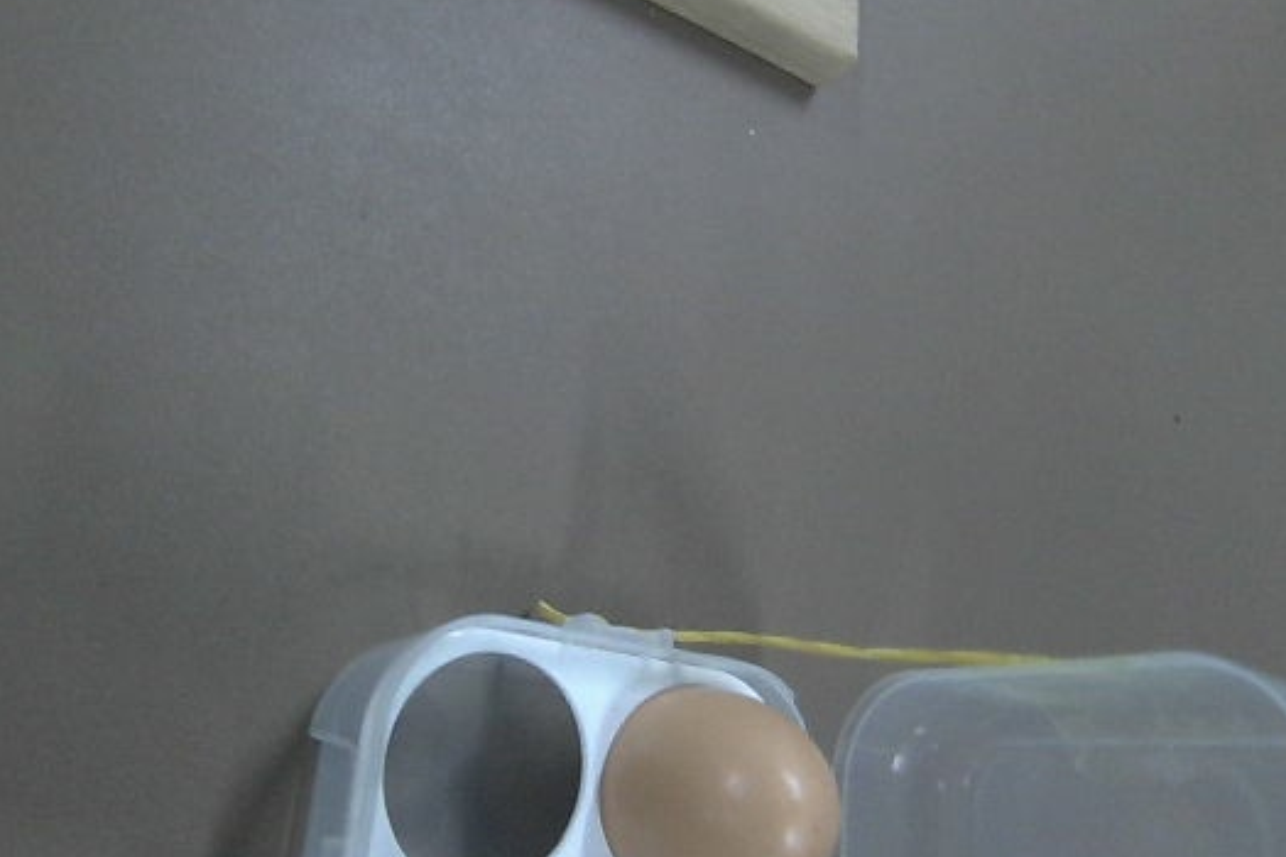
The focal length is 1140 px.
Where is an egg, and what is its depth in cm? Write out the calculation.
Location: (716, 787)
Endpoints: (601, 799), (836, 799)
Apparent size = 836 − 601 = 235 px
True size ≈ 4.4 cm
Distance = focal length × true size ÷ apparent size = 1140 × 4.4 ÷ 235 = 21.3 cm
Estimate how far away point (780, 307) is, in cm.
32.0
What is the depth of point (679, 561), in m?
0.28
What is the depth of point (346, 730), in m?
0.21
